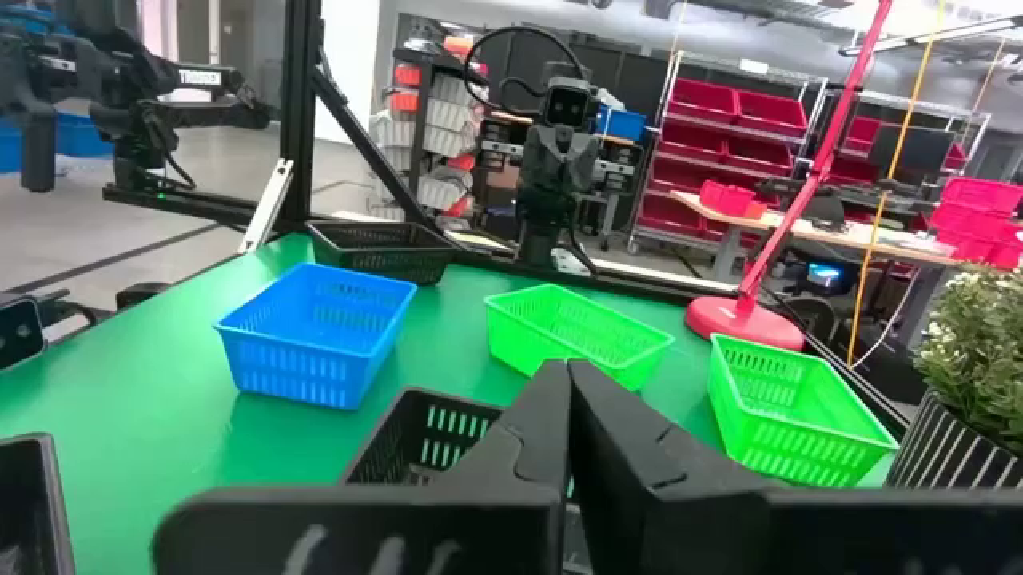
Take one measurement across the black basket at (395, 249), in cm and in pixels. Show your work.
Real span ~ 16.9 cm
Edge pixels: (309, 230), (450, 261)
Span in pixels = sqrt((450 - 309)**2 + (261 - 230)**2) = 144 px
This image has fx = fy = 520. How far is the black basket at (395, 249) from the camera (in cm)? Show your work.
Depth = focal length * real span / span in pixels = 520 * 16.9 / 144 = 61.0 cm
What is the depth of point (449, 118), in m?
2.69
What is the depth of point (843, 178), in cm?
359.3
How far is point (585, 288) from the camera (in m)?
0.76
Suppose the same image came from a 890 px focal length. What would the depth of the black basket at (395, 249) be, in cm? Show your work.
Depth = focal length * real span / span in pixels = 890 * 16.9 / 144 = 104.5 cm
